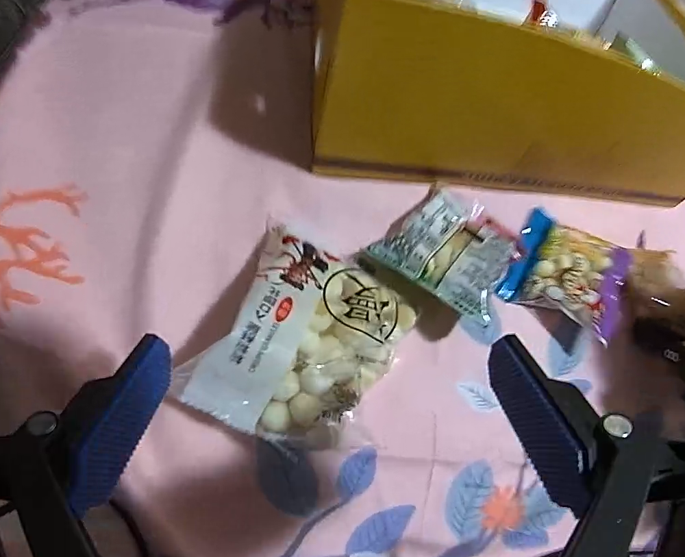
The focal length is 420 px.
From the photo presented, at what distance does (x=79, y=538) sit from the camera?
0.151 ft

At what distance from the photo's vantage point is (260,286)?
168 millimetres

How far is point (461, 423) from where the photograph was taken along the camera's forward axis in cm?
19.6

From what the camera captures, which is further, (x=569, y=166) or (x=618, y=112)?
(x=569, y=166)

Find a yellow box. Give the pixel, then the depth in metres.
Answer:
(466, 94), 0.173 metres

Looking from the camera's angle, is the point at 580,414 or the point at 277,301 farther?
the point at 277,301

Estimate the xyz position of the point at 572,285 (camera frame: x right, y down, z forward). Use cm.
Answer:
(12.7, 0.7, 21.0)

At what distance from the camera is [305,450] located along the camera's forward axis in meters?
0.179

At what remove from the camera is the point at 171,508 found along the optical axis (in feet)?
0.510

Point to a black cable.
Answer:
[137,539]

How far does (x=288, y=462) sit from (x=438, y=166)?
17.2 centimetres

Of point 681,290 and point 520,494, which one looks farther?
point 681,290

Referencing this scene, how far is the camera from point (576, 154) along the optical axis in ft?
0.702

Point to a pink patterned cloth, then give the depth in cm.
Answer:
(89, 128), 21.7 cm

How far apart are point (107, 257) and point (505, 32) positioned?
21.3 centimetres

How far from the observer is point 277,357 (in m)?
0.151

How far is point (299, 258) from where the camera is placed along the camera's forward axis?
0.615 feet

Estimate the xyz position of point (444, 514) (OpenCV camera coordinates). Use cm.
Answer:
(4.9, 11.5, 17.7)

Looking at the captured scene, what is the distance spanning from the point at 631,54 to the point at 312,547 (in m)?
0.371

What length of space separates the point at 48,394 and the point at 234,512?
9.9 cm
